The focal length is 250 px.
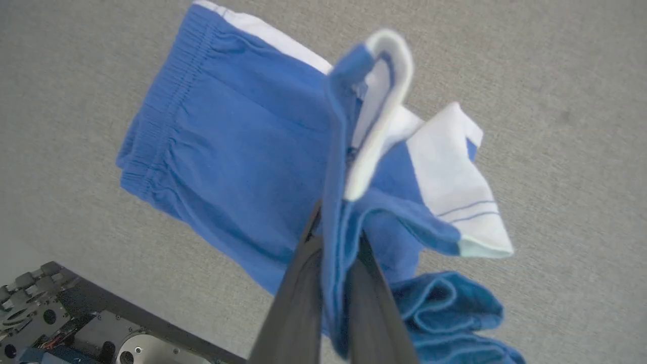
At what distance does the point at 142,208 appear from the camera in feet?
0.574

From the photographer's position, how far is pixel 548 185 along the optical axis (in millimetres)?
166

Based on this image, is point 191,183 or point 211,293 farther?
point 211,293

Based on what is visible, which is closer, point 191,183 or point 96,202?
point 191,183

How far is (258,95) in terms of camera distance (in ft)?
0.519

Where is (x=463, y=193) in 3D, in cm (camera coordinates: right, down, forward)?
(7.4, 0.7, 13.3)

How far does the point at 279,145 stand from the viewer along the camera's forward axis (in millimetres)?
158

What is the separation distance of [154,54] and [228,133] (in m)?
0.082

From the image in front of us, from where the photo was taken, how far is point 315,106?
15.5 centimetres

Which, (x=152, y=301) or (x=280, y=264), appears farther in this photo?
(x=152, y=301)

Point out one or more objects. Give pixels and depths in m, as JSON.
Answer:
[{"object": "blue fabric", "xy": [242, 151], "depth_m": 0.157}]

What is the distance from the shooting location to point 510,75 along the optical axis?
0.550 ft

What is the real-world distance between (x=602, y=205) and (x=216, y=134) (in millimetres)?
266

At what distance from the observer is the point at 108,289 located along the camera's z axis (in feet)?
0.610

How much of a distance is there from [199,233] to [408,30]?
193mm

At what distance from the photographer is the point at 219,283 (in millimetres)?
177

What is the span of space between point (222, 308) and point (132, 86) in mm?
169

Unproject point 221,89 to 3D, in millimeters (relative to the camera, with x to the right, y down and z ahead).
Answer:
(-65, -58, 157)
